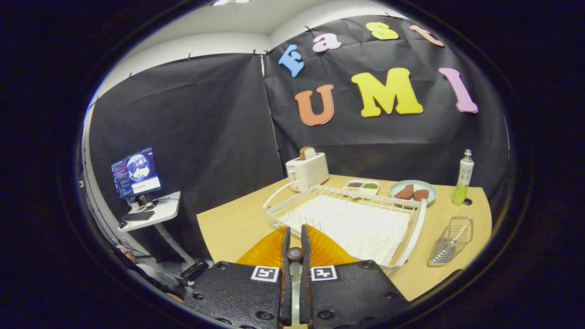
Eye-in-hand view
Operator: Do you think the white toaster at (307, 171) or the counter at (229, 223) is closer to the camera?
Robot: counter
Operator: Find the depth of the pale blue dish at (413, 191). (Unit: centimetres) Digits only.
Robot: 44.9
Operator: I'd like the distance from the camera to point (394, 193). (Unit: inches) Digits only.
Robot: 19.4
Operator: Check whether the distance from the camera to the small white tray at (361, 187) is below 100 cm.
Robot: yes
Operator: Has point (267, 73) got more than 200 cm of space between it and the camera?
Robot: no
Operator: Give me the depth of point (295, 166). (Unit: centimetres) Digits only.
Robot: 64.3
